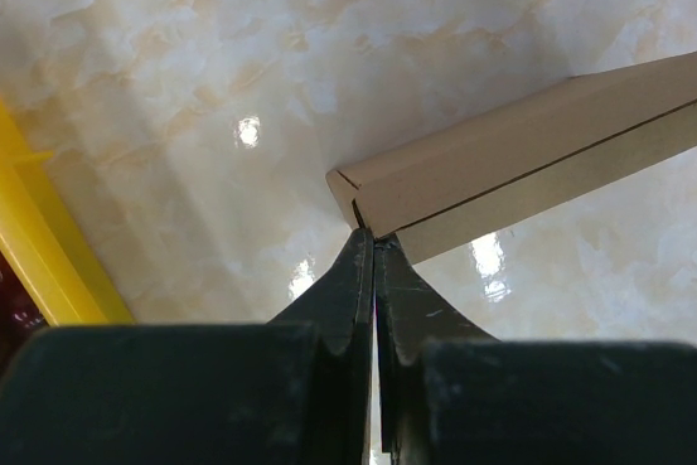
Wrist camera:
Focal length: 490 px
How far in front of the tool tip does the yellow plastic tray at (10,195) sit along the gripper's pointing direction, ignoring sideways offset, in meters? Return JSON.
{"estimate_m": 0.011}
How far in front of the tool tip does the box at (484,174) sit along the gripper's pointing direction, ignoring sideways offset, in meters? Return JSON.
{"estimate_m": 0.009}
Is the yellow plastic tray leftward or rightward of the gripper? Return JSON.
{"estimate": "left"}
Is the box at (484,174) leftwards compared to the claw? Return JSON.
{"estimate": false}
